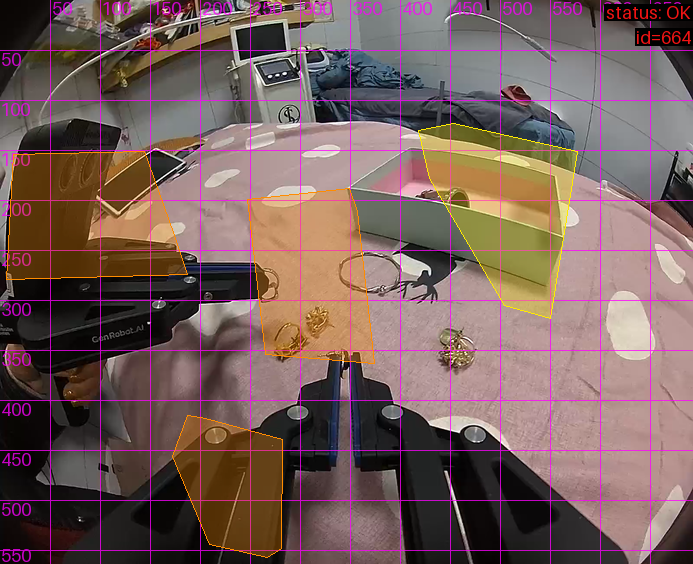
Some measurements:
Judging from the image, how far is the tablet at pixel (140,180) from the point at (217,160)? 21.8 centimetres
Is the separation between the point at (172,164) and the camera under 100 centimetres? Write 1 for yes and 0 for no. 1
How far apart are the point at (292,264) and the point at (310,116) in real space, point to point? 150.8 centimetres
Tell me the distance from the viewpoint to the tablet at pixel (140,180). 47.3 centimetres
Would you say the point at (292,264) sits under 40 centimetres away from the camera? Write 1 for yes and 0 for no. 1
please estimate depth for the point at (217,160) 51.4 centimetres
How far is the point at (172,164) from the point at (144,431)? 67.0 centimetres
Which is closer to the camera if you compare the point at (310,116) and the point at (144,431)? the point at (144,431)
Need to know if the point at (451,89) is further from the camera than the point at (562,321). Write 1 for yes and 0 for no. 1
